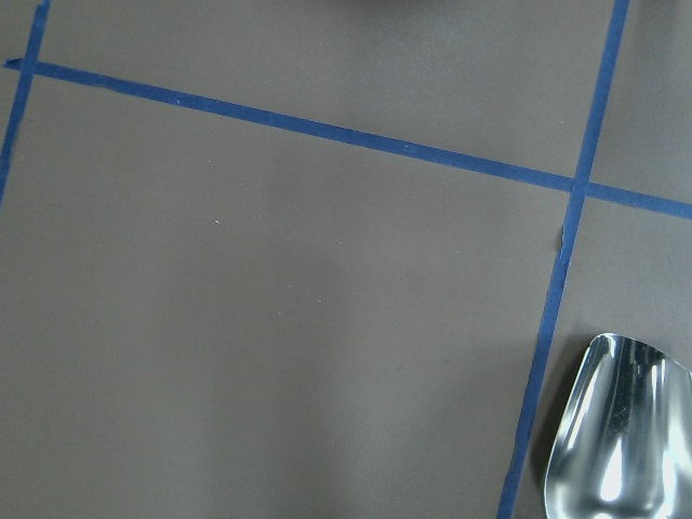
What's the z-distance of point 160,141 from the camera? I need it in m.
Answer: 0.354 m
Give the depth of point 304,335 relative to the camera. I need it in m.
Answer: 0.350 m
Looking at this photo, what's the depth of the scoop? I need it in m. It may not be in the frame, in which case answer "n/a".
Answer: 0.326 m
